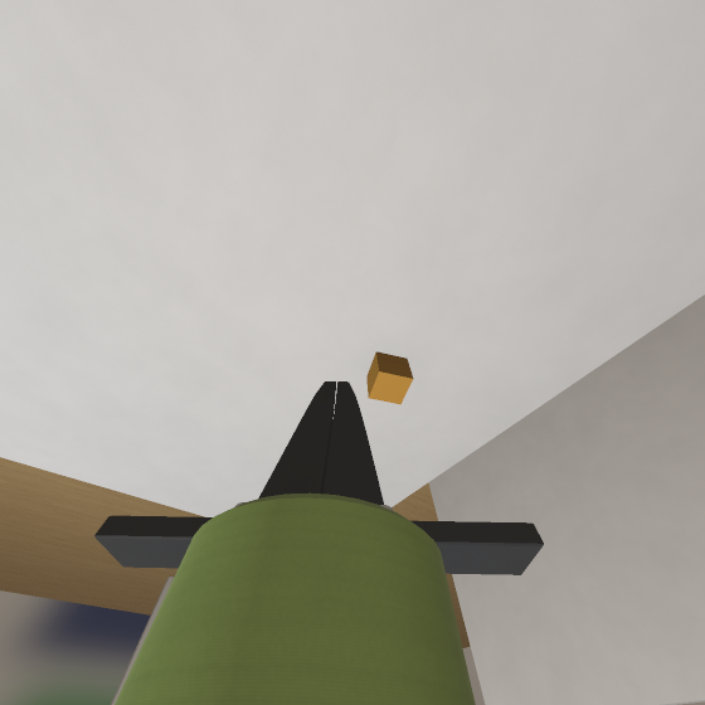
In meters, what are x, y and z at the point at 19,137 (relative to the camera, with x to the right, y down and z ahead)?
(-0.202, -0.130, 0.165)

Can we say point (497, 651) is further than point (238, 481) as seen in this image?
Yes

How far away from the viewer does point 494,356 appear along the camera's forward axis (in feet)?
0.84

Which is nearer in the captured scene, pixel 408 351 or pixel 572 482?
pixel 408 351

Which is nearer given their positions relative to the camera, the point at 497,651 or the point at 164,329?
the point at 164,329

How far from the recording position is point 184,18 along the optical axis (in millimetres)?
140

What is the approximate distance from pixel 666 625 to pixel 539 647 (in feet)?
0.61

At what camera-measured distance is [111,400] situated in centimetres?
28.2

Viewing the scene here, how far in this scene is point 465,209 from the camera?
188 mm

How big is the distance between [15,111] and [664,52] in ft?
1.20

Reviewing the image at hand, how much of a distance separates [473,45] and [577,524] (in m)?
0.67

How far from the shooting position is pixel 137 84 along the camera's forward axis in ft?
0.50

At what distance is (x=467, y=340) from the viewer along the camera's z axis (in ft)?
0.81

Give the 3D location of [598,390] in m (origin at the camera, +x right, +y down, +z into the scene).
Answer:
(0.503, 0.079, 0.558)

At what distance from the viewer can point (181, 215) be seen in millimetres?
189

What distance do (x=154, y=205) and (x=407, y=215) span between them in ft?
0.57

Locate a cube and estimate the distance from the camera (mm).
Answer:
(389, 378), 229 mm

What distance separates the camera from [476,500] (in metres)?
0.66
